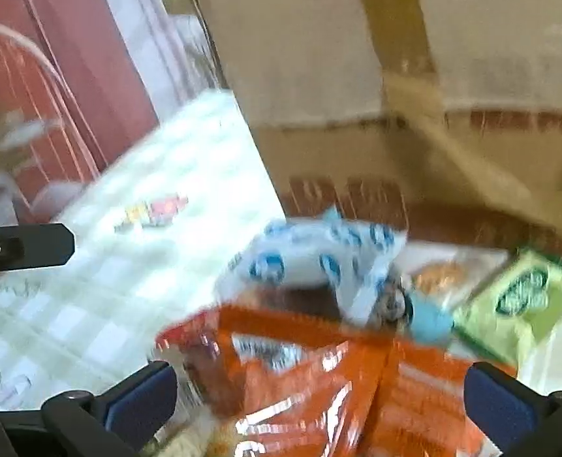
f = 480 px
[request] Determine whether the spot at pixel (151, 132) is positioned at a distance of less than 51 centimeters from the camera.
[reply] No.
